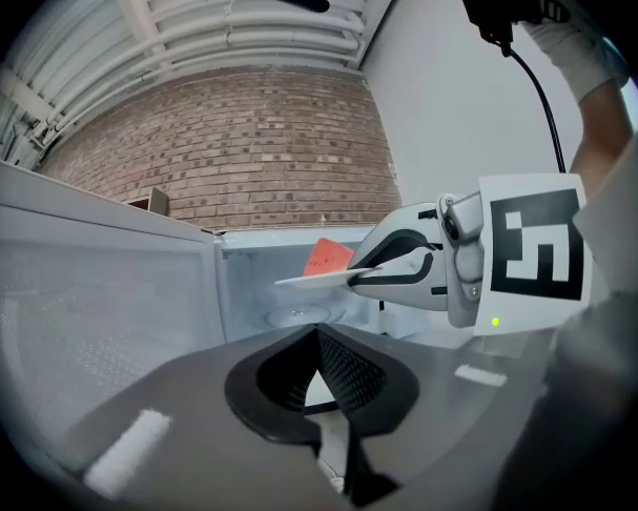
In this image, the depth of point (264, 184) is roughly 744 mm.
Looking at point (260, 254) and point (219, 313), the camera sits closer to point (219, 313).
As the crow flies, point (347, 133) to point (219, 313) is 1124 mm.
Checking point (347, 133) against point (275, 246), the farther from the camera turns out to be point (347, 133).
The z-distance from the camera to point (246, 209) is 727 mm.
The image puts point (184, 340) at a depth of 149 mm.
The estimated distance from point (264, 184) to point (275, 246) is 614 mm.
